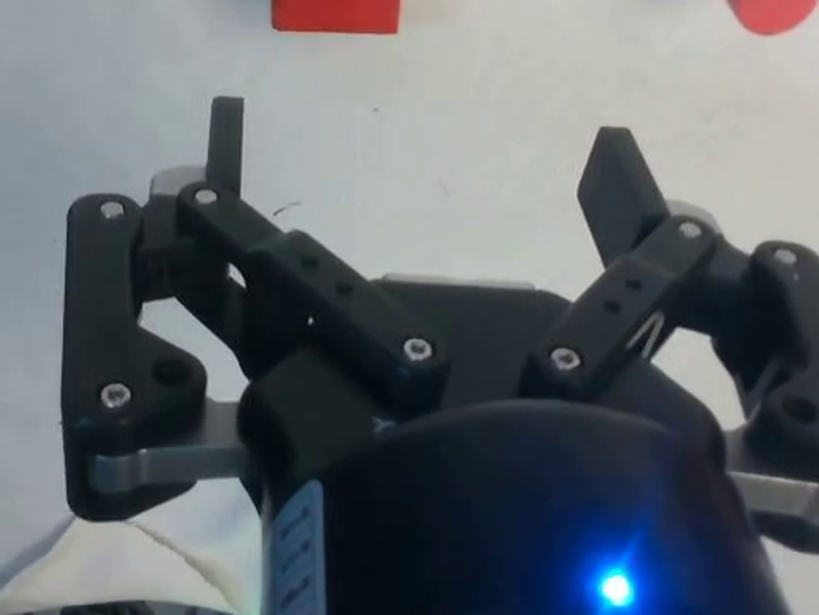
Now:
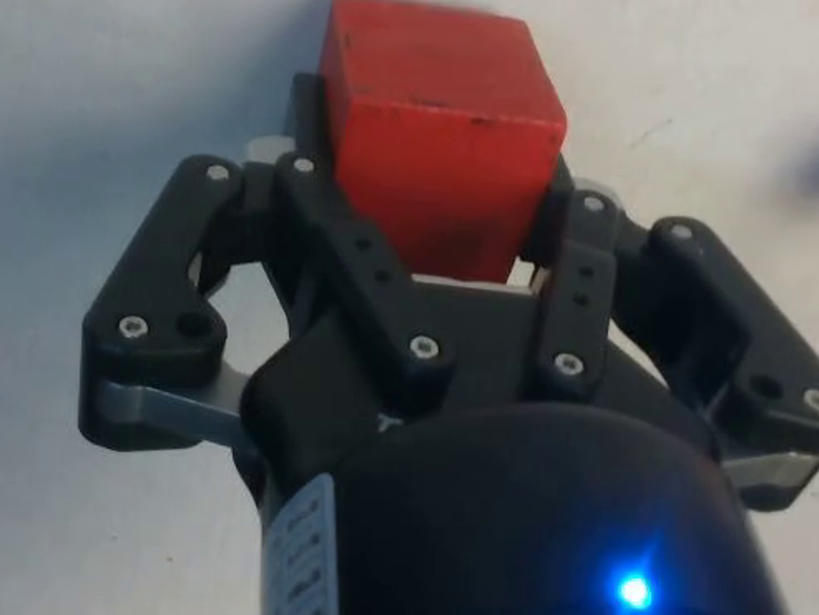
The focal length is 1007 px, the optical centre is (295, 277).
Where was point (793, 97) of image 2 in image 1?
out of view
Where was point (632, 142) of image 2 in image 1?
out of view
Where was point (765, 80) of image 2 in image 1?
out of view
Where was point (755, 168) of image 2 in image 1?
out of view
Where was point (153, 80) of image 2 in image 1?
out of view
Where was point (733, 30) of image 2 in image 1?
out of view
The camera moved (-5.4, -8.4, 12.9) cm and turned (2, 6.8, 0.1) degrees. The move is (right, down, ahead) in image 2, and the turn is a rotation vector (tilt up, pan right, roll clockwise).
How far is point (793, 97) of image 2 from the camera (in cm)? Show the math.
Same point in image 1: out of view, so can't triangulate
Depth by eye ≈ 28.9 cm
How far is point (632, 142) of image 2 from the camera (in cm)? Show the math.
Same point in image 1: out of view, so can't triangulate
Depth by eye ≈ 29.4 cm
